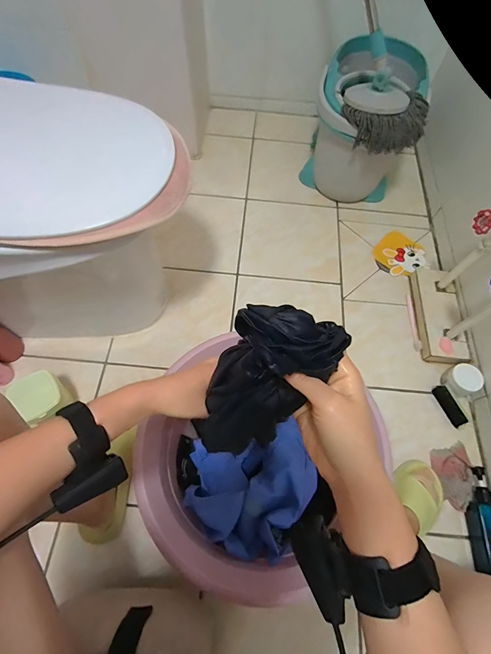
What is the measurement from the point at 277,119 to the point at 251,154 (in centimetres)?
28.6

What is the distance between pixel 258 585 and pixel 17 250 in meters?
0.623

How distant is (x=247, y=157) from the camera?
3.902ft

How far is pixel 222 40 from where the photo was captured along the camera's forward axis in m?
1.172

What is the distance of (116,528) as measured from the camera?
67.1cm

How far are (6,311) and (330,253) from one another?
0.874 meters

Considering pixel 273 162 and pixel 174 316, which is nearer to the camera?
pixel 174 316

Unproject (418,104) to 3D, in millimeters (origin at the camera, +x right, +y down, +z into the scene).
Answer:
(442, -570, 835)

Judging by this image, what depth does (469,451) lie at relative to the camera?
0.775 m

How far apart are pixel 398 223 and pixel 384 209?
0.242 ft

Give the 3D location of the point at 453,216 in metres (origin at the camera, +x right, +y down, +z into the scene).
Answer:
(0.647, -0.344, 1.013)

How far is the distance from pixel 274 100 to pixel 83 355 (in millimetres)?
1237

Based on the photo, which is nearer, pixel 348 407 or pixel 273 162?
pixel 348 407

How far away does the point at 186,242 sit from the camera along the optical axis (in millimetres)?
1009

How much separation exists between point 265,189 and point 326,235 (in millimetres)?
282

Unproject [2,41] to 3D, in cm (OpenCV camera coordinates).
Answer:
(-75.3, -88.5, 101.1)

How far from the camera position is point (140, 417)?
34.5 centimetres

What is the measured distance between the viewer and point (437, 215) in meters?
1.077

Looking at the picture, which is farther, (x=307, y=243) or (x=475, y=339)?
(x=307, y=243)

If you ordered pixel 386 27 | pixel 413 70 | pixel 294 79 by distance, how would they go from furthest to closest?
1. pixel 294 79
2. pixel 386 27
3. pixel 413 70

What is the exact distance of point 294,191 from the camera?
3.714 ft

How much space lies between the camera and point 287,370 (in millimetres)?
237

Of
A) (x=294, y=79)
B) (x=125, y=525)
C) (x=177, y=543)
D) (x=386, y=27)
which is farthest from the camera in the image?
(x=294, y=79)
